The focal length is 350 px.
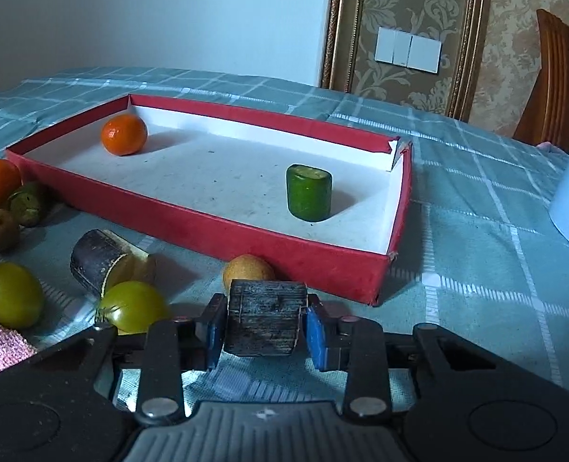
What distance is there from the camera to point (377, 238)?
0.237m

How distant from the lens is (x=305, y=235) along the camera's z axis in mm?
235

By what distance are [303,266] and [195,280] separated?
0.060 metres

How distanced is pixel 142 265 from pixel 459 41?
933 mm

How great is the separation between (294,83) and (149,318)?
0.588m

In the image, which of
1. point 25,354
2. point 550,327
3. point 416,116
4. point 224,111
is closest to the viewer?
point 25,354

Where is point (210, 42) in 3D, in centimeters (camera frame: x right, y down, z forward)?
(-19.4, -50.8, 84.8)

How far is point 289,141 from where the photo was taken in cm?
34.4

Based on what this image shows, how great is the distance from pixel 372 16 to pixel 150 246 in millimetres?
791

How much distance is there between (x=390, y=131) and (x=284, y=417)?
1.498 feet

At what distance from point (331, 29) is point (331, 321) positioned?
0.816 m

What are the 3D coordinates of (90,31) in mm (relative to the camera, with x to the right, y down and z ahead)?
(-566, -589, 811)

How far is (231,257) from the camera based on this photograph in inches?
7.82

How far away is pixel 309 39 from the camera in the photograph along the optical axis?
2.731 feet

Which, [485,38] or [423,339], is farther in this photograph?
[485,38]

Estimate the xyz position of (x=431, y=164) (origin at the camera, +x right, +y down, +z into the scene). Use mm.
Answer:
(168, -74, 375)

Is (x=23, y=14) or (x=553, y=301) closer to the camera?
(x=553, y=301)

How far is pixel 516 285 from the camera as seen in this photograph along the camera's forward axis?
21.4cm

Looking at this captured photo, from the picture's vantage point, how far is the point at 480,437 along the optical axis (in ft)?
0.150

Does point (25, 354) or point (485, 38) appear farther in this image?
point (485, 38)

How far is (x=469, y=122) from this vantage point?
36.06 inches

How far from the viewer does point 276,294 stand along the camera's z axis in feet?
0.429

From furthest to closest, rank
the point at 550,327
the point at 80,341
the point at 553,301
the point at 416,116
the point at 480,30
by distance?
the point at 480,30
the point at 416,116
the point at 553,301
the point at 550,327
the point at 80,341
